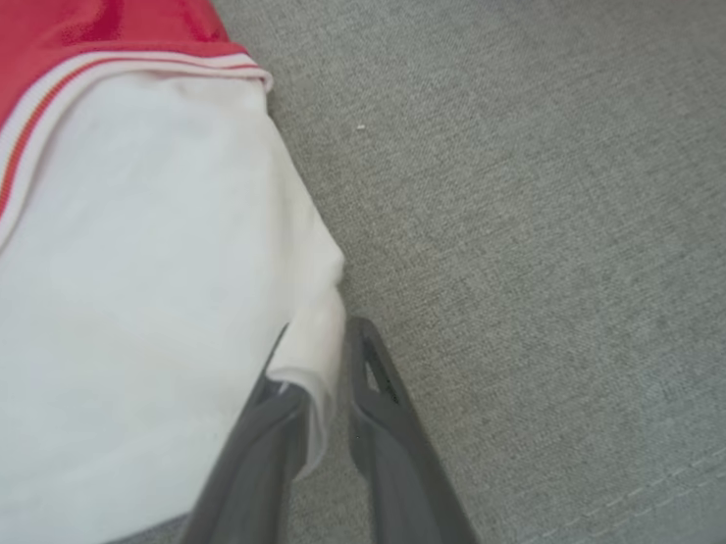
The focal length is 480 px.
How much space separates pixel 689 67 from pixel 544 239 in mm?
70

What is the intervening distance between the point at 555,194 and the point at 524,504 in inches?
3.18

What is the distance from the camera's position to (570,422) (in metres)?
0.113

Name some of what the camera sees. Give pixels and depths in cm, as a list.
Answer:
- garment (10,274): 12.7 cm

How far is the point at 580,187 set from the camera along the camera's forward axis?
0.134 meters

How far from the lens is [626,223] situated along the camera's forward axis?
0.423 feet

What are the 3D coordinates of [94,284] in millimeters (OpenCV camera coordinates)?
(-72, 3, 125)

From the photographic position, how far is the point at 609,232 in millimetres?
129

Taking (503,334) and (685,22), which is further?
(685,22)

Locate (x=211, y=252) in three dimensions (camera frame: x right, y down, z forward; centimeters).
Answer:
(-3.8, -0.5, 12.2)

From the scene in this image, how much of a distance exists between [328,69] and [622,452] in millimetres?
136

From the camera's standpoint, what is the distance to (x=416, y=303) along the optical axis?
0.126 metres

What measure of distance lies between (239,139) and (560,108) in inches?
3.58

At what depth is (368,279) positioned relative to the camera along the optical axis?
5.07 inches

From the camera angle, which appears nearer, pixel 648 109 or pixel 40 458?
pixel 40 458

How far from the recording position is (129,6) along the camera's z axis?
158 millimetres

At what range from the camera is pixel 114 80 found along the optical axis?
13.3 cm

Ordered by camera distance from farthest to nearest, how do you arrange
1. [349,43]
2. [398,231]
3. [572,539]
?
1. [349,43]
2. [398,231]
3. [572,539]
